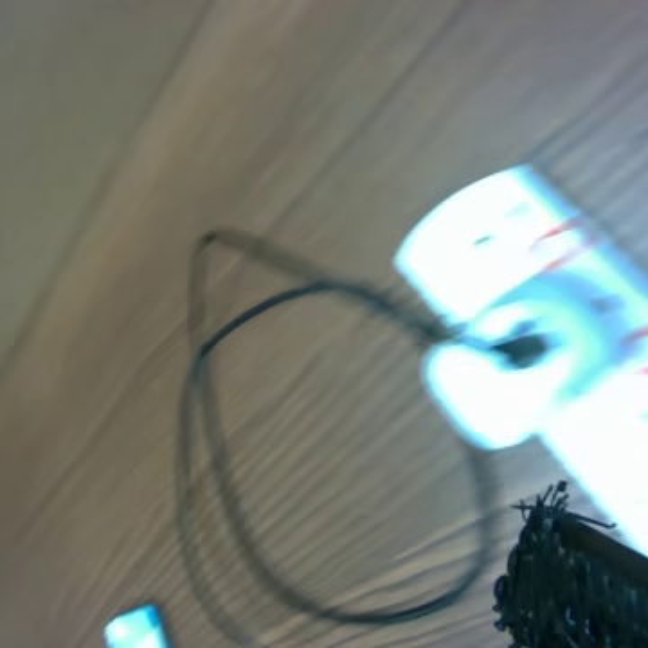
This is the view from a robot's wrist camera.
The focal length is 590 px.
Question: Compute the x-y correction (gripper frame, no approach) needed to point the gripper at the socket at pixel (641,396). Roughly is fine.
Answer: It's 0.15 m right and 0.05 m down in the gripper's frame.

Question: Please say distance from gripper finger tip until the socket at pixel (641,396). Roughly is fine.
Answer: I estimate 0.20 m.

